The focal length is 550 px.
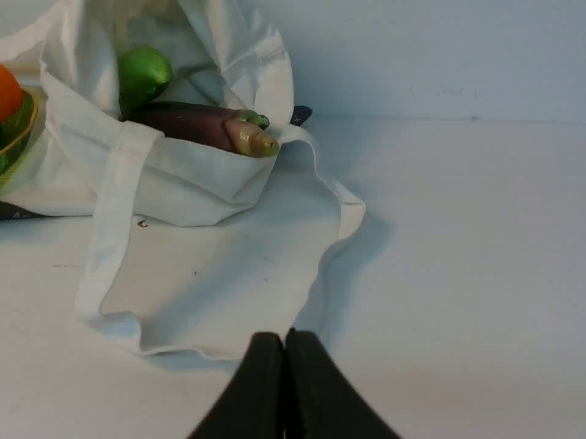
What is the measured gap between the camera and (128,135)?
328mm

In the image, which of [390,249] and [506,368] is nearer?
[506,368]

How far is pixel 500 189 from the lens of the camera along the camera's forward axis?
46.6cm

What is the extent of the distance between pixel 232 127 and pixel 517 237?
0.723 ft

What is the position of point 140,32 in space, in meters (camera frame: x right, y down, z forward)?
(-0.138, -0.170, 0.497)

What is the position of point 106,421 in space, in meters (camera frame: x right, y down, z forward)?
(-0.096, 0.104, 0.278)

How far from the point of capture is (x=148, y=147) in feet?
1.064

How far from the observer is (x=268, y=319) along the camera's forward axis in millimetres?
343

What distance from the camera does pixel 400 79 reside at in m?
0.533

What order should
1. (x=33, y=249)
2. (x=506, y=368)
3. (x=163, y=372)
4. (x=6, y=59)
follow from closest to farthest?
(x=506, y=368) < (x=163, y=372) < (x=33, y=249) < (x=6, y=59)

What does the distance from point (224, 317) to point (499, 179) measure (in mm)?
271

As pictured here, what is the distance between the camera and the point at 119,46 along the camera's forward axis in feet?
1.607

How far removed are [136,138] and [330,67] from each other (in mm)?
256

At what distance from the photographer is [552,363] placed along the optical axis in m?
0.321

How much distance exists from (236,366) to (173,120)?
0.193 m

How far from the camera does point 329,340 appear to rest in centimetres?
32.8

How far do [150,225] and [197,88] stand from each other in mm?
174

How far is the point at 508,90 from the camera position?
53.7cm

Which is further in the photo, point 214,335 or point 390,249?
point 390,249

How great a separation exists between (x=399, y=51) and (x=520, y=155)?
0.143 m

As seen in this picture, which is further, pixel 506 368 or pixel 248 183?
pixel 248 183

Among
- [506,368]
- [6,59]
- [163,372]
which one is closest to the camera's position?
[506,368]

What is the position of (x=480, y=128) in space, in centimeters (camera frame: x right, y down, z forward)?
(18.0, -8.8, 55.1)
